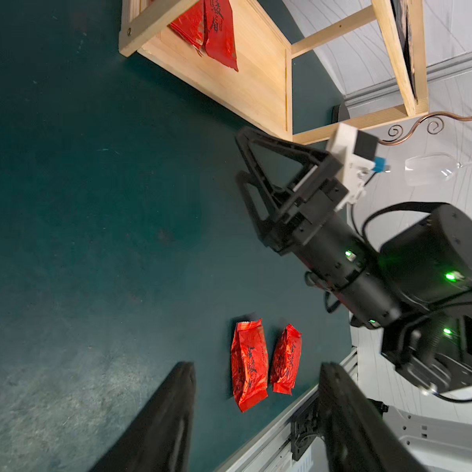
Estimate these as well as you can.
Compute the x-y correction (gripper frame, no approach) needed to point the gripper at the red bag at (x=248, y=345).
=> It's 1 centimeter to the left and 20 centimeters down.
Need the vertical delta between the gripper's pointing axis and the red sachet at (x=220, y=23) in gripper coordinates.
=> The red sachet at (x=220, y=23) is 14 centimeters up.
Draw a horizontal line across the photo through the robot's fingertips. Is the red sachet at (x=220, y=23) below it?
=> No.
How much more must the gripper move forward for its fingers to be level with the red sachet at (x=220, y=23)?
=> Still 29 centimeters.
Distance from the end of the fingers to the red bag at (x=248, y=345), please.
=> 27 centimeters in a straight line.
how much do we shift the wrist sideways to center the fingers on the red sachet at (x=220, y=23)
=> 4 centimeters to the left, more or less.
